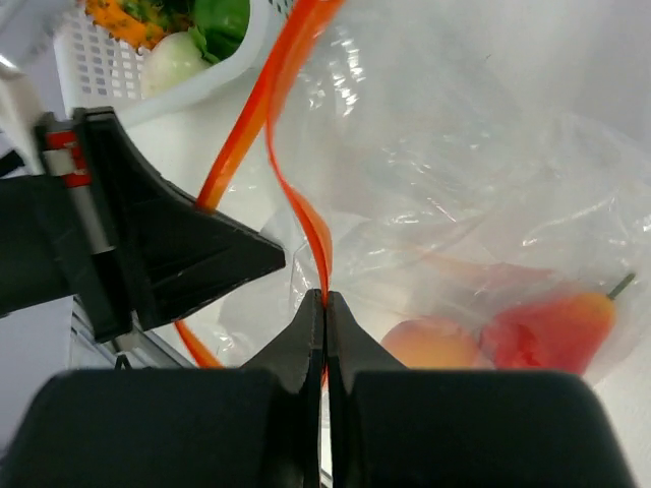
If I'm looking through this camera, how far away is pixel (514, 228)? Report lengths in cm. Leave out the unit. 27.2
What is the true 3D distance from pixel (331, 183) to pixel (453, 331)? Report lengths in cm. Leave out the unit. 16.0
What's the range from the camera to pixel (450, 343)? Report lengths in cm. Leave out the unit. 30.0
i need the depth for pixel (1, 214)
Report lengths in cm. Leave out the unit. 14.5
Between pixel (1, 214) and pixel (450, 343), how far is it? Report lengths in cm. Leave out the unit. 27.6
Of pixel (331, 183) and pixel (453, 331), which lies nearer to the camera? pixel (453, 331)
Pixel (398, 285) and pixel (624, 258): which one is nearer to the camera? pixel (624, 258)
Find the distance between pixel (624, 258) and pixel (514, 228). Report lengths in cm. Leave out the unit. 6.5
